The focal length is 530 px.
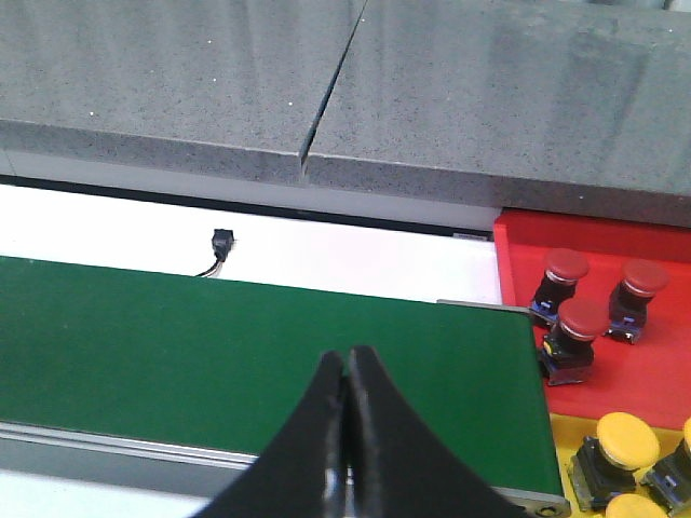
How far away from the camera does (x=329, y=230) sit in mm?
615

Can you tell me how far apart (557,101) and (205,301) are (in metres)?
0.495

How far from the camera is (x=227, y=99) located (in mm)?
642

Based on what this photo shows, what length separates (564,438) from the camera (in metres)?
0.409

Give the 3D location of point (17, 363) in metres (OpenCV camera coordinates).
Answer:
(-0.238, 0.083, 0.382)

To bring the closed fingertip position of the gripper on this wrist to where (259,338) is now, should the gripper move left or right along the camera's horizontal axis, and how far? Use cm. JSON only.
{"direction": "left", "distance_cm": 6.9}

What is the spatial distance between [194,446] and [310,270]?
25.1 centimetres

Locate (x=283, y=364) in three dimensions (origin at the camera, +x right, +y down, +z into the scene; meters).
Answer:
(-0.048, 0.085, 0.388)

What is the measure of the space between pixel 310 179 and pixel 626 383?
1.183 feet

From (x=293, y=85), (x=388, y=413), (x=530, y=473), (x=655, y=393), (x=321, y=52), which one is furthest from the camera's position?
(x=321, y=52)

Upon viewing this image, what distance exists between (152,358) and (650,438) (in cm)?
34.2

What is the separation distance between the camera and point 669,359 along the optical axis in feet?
1.566

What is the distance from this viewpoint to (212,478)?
0.361 meters

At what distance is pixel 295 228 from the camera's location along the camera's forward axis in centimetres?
61.4

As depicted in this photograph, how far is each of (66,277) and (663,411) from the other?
1.657ft

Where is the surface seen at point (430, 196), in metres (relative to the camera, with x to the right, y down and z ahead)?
(0.087, -0.055, 0.569)

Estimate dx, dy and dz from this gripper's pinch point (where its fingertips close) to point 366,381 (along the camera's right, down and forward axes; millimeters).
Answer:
(2, -8, -22)

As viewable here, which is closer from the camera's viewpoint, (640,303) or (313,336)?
(313,336)

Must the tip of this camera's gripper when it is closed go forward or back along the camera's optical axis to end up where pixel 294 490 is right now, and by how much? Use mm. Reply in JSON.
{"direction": "back", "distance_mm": 51}

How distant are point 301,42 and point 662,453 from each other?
0.671 metres

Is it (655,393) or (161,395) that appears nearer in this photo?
(161,395)

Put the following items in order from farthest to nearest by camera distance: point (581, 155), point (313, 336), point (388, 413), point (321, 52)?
point (321, 52) → point (581, 155) → point (313, 336) → point (388, 413)

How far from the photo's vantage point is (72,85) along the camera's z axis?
65.5cm

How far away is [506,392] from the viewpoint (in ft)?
1.228

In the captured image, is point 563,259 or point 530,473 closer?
point 530,473

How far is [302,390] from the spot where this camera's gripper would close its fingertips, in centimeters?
26.7

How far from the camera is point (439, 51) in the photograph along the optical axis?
30.51 inches
